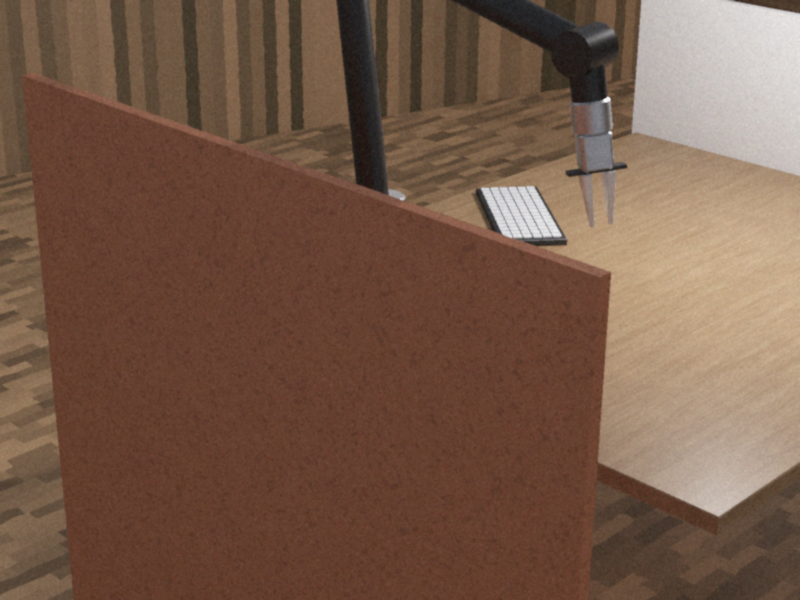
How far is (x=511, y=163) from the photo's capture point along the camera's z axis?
17.453 feet

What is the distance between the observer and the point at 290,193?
189.3 cm

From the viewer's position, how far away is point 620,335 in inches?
97.15

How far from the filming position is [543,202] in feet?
9.884

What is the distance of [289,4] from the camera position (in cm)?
545.8

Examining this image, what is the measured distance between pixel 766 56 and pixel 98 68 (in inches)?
107.37

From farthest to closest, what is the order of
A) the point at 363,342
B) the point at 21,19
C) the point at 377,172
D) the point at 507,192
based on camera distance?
the point at 21,19 → the point at 507,192 → the point at 377,172 → the point at 363,342

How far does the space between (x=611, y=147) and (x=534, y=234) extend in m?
0.754

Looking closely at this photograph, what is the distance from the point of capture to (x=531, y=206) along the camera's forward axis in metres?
2.982

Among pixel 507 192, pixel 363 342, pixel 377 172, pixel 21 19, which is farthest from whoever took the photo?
pixel 21 19

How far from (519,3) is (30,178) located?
3.362 m

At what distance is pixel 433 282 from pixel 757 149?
1729 mm

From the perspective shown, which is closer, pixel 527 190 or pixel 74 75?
pixel 527 190

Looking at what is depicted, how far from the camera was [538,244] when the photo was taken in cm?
282.7

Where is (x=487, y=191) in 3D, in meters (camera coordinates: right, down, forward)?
(0.181, -0.224, 3.062)

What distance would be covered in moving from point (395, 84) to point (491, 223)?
9.804ft

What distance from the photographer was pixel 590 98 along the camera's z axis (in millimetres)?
2066

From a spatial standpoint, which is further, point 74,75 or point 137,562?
point 74,75

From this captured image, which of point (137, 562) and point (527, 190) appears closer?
point (137, 562)

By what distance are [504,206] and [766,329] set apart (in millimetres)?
679

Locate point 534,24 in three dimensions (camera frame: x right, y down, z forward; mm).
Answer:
(189, -387, 2082)

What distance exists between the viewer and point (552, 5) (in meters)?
6.044

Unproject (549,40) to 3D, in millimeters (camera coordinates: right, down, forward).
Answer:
(209, -363, 2073)
